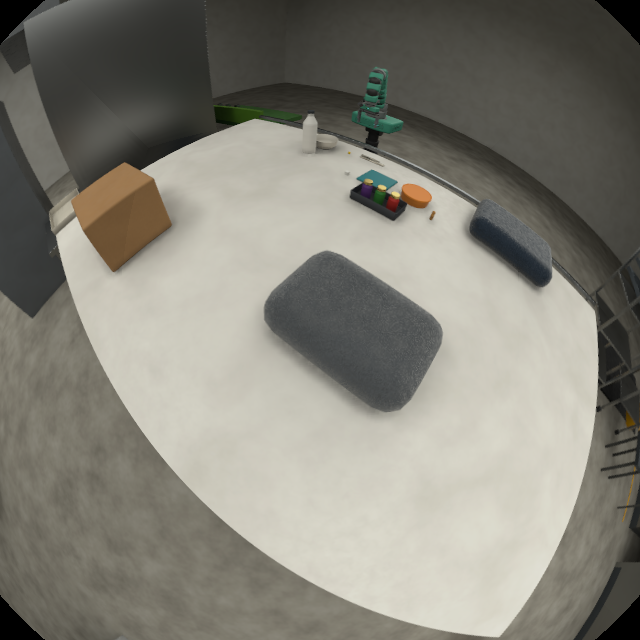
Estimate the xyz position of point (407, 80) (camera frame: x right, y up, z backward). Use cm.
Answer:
(239.4, 655.2, -445.7)

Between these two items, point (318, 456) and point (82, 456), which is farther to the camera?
point (82, 456)

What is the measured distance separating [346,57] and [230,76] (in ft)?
11.699

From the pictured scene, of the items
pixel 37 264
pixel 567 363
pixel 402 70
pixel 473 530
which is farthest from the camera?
pixel 402 70

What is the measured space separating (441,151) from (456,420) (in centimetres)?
486.6

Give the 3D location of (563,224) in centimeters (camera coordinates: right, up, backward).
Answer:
(490.2, 192.3, -317.6)

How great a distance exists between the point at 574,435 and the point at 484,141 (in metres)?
7.264

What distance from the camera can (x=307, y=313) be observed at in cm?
64.7

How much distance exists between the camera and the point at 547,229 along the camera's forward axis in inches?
112.83

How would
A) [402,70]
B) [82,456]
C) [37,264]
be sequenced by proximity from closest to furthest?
1. [82,456]
2. [37,264]
3. [402,70]

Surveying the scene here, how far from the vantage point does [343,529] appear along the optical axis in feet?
1.701

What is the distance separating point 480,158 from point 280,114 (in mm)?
4228

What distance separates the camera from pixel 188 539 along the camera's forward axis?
0.947 m

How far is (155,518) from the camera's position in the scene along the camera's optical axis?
3.189 feet

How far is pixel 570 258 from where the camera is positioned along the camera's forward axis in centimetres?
259.5

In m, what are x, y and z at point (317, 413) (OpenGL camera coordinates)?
(-0.007, -0.261, -0.678)

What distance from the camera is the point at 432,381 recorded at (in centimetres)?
74.3

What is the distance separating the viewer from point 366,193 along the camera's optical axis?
1131 mm

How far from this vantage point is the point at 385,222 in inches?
43.11

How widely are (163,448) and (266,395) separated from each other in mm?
362

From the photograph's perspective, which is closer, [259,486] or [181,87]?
[259,486]

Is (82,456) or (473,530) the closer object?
(473,530)

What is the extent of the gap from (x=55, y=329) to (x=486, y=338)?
3188mm
